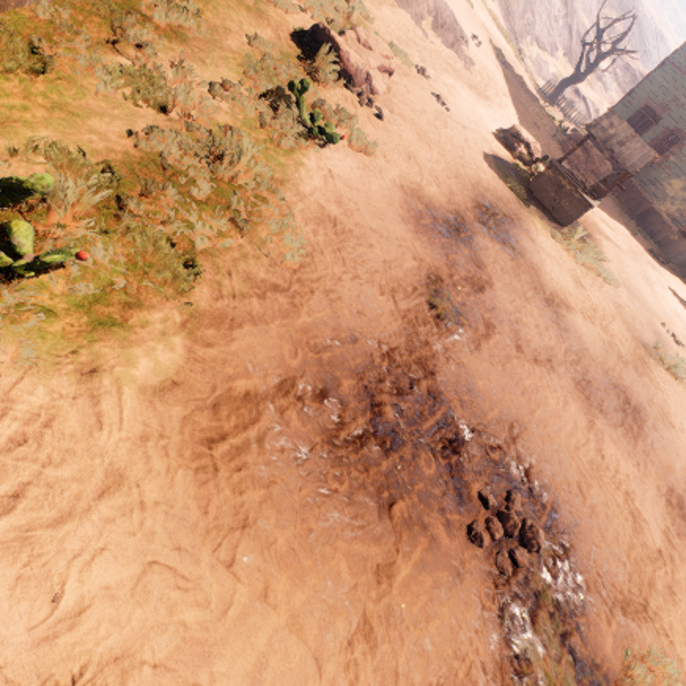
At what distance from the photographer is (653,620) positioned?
4842 mm

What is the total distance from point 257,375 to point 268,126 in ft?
11.8

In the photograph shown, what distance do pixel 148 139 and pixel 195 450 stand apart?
111 inches

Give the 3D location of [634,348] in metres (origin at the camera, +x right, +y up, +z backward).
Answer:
(5.41, -0.08, -9.63)

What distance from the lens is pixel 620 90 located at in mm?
57565

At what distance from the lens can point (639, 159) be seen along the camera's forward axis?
11.4m

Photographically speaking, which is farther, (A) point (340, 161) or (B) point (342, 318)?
(A) point (340, 161)

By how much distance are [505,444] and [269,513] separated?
2.88 metres

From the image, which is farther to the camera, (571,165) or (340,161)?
(571,165)

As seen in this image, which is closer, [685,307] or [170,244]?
[170,244]

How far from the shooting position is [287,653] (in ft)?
8.42

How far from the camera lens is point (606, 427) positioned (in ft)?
22.4

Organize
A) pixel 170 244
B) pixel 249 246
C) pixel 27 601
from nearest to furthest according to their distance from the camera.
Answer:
pixel 27 601, pixel 170 244, pixel 249 246

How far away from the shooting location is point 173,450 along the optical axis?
2781mm

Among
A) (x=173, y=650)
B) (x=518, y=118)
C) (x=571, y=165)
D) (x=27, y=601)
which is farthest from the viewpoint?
(x=571, y=165)

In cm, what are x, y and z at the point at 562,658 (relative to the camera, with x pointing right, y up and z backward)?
(157, -226, -380)

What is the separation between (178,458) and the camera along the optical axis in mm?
2764

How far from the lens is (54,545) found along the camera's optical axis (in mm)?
2175

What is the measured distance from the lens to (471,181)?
9.79 m

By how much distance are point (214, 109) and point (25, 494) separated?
14.3ft

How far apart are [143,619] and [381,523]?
166 centimetres

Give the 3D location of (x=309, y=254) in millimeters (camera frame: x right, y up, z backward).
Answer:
(-332, 851, -4742)

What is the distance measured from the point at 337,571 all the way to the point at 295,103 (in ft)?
18.1
